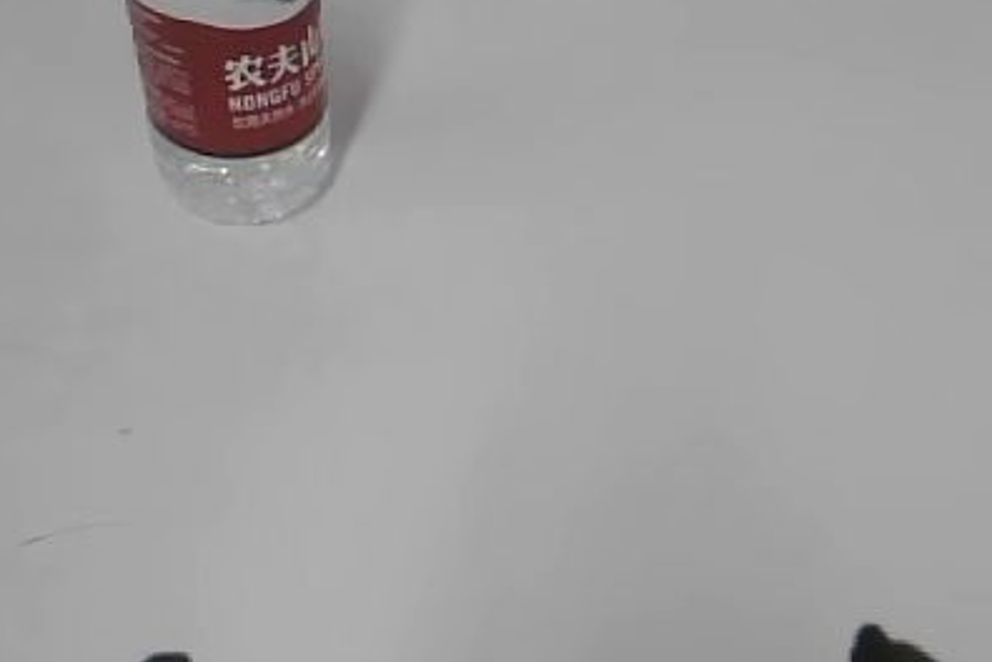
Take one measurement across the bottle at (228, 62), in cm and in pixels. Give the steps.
Physical size ≈ 6.0 cm
Opposite edges: (142, 67), (324, 57)
Size in pixels = sqrt((324 - 142)^2 + (67 - 57)^2) = 182 px
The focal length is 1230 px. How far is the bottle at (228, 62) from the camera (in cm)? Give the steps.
Distance from the camera = focal length * physical size / size in pixels = 1230 * 6.0 / 182 = 40.5 cm
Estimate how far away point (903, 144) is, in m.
0.521
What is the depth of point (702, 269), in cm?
46.6
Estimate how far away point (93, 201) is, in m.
0.455
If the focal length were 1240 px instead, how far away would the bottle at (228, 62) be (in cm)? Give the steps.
Distance from the camera = focal length * physical size / size in pixels = 1240 * 6.0 / 182 = 40.9 cm
